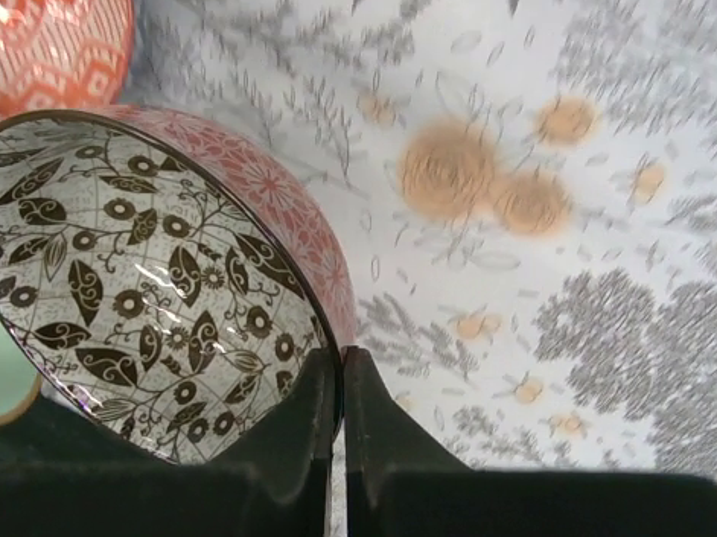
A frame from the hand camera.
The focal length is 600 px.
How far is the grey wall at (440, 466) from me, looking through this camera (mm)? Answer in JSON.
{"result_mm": null}
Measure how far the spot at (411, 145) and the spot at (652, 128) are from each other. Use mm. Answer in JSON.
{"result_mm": 103}
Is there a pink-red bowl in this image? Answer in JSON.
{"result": true}
